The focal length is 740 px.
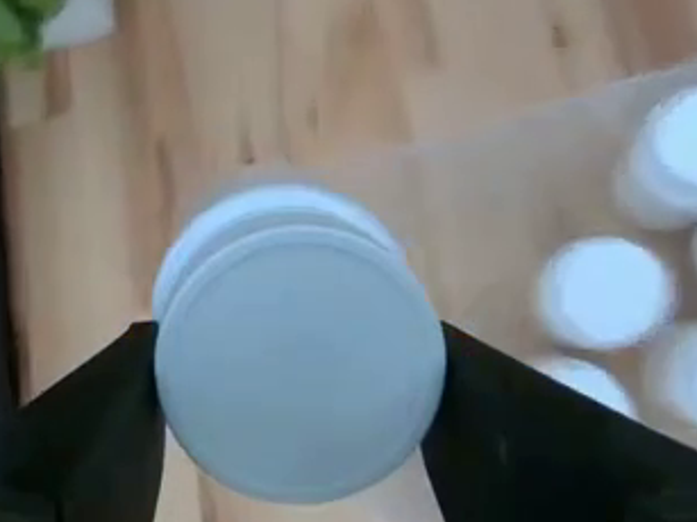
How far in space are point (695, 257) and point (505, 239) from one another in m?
0.075

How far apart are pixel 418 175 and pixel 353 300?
274mm

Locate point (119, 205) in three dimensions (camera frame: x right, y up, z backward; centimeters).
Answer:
(-12.3, 3.0, -38.1)

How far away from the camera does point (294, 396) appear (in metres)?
0.089

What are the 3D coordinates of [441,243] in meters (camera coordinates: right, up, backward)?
(0.041, 0.008, -0.352)

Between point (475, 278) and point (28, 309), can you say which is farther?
point (28, 309)

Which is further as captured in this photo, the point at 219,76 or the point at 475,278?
the point at 219,76

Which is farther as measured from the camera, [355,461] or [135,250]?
[135,250]

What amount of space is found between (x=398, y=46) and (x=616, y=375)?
17.9 cm

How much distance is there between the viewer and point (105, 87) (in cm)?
39.1

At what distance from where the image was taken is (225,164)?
0.373 m

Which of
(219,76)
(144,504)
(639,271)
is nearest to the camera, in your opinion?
(144,504)

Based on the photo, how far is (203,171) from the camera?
375 mm

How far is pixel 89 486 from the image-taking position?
6.6 centimetres

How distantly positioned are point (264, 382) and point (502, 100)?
0.958 ft

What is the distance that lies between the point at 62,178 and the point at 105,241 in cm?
4.6

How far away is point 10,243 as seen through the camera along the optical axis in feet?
1.279

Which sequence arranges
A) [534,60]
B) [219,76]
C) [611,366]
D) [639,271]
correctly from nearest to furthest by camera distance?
[639,271] → [611,366] → [534,60] → [219,76]

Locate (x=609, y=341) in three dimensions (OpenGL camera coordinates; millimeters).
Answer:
(86, -27, -265)

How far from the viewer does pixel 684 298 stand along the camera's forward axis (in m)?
0.333

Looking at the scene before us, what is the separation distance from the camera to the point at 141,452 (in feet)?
0.279

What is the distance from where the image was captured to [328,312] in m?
0.088
